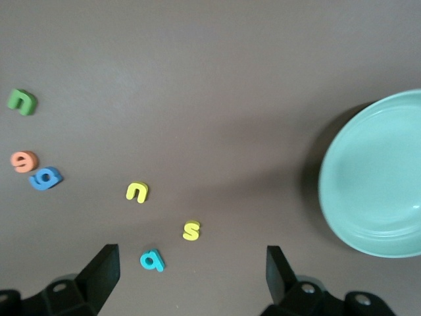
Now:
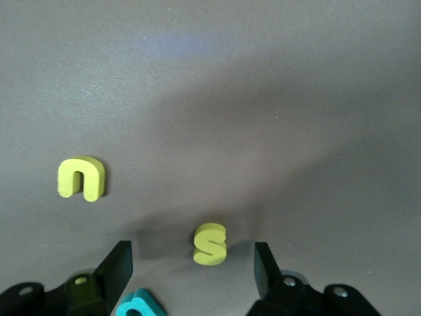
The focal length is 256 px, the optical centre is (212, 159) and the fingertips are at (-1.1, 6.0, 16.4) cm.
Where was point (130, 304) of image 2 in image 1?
[148, 255]
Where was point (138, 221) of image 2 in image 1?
[159, 214]
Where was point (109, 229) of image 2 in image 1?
[145, 216]
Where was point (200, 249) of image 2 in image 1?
[186, 232]
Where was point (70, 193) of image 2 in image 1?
[131, 197]
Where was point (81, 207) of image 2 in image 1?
[134, 205]
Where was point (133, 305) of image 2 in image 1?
[149, 255]
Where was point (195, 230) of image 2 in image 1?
[185, 222]
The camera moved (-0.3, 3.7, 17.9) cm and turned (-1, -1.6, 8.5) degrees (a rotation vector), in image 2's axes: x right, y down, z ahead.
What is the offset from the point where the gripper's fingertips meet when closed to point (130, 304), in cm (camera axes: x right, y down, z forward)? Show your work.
Same point in image 1: (148, 255)
Lens distortion: small
With the camera's turn undone = (148, 255) rotated by (1, 1.6, -8.5) degrees = (170, 257)
Disparity in y = 257 - 304 = -47 px
Pixels from centre = 257 - 159 = 98 px
Depth = (focal length * move down - pixels from centre * move ahead) / disparity = (256 * 3.7 - 98 * 17.9) / (-47) = (947.2 - 1754.2) / (-47) = -807 / (-47) = 17.2 cm
Right of the camera = (x - centre x) * depth / focal length = (130 - 212) * 17.2 / 256 = -5.5 cm
Down from the camera = (y - centre y) * depth / focal length = (304 - 159) * 17.2 / 256 = 9.7 cm
Offset = (right, down, depth) - fingertips = (-5.5, 9.7, 17.2) - (-1.1, 6.0, 16.4) = (-4.4, 3.7, 0.8) cm
If I closed now, would that point be between the fingertips? no
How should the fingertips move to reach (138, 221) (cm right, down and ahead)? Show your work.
Same point in image 1: (159, 214)
Lens distortion: small
With the camera's turn undone = (159, 214) rotated by (1, 1.6, -8.5) degrees = (175, 216)
Disparity in x = 175 - 138 = 37 px
Pixels from centre = 175 - 212 = -37 px
Depth = (focal length * move right - pixels from centre * move ahead) / disparity = (256 * (-0.3) - (-37) * 17.9) / 37 = (-76.8 - (-662.3)) / 37 = 585.5 / 37 = 15.8 cm
Right of the camera = (x - centre x) * depth / focal length = (138 - 212) * 15.8 / 256 = -4.6 cm
Down from the camera = (y - centre y) * depth / focal length = (221 - 159) * 15.8 / 256 = 3.8 cm
Offset = (right, down, depth) - fingertips = (-4.6, 3.8, 15.8) - (-1.1, 6.0, 16.4) = (-3.5, -2.2, -0.6) cm
If I closed now, would that point be between the fingertips? no
